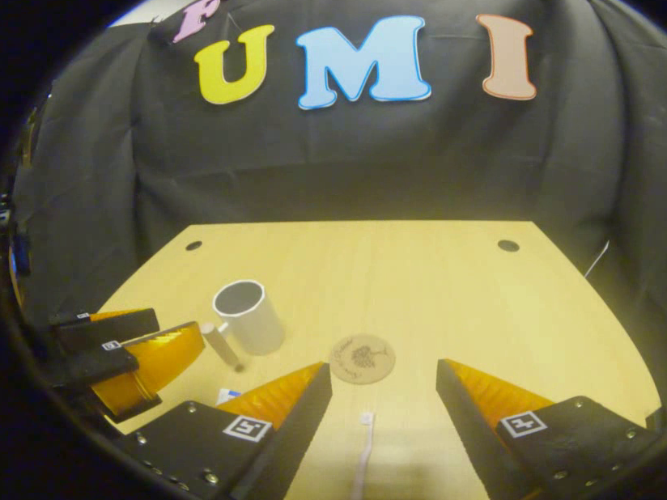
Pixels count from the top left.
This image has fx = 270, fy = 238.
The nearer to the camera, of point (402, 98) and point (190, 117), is point (402, 98).
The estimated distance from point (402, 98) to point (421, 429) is 70 cm.
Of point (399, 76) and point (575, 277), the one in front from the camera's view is point (575, 277).
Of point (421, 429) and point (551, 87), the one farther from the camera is point (551, 87).
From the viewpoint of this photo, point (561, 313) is 30 cm away.
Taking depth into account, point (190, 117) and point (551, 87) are 109 cm apart.
